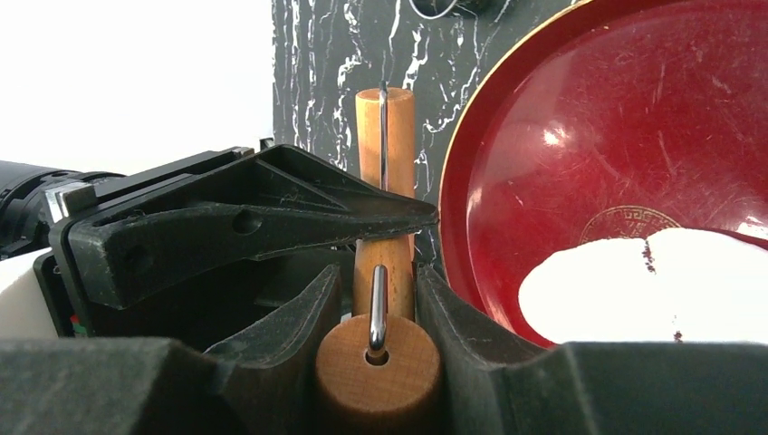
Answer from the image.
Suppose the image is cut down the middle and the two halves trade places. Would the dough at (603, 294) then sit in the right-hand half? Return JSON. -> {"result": "no"}
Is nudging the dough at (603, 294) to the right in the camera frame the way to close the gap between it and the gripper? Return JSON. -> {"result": "no"}
